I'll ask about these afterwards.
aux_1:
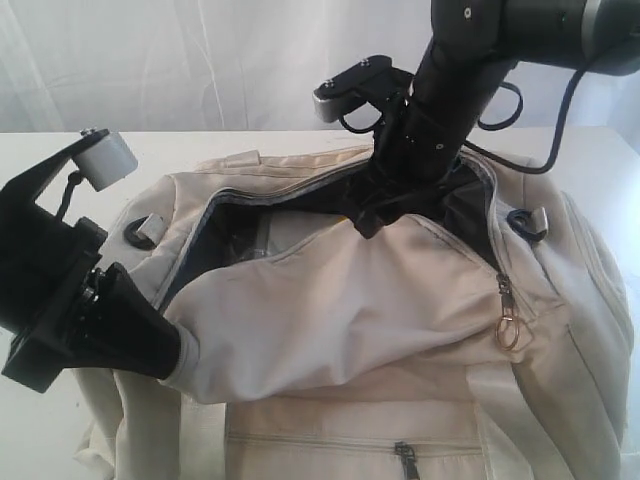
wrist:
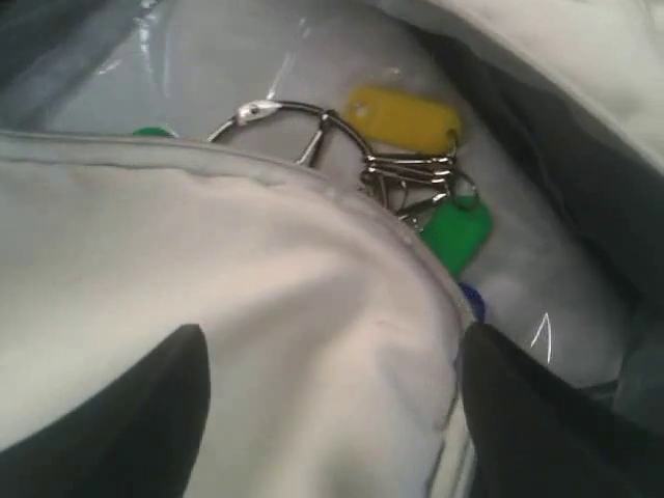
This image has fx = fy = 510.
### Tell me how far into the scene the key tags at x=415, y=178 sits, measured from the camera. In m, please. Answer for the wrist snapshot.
0.203 m

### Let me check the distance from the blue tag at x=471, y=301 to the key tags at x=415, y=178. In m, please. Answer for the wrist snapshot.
0.053 m

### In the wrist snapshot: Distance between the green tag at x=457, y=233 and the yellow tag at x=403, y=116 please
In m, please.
0.051 m

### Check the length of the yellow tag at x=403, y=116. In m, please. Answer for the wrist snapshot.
0.046 m

